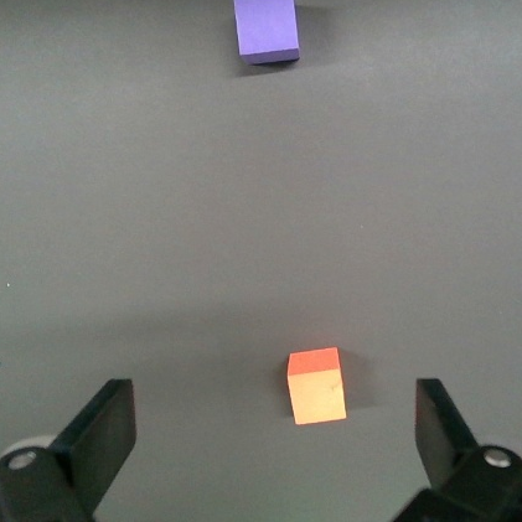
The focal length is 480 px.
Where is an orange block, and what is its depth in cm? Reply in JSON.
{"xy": [318, 384], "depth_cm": 55.7}
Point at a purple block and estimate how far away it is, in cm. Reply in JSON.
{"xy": [267, 25], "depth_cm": 50.0}
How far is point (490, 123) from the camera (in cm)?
55.4
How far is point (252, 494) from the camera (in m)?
0.644
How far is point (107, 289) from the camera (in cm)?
60.5
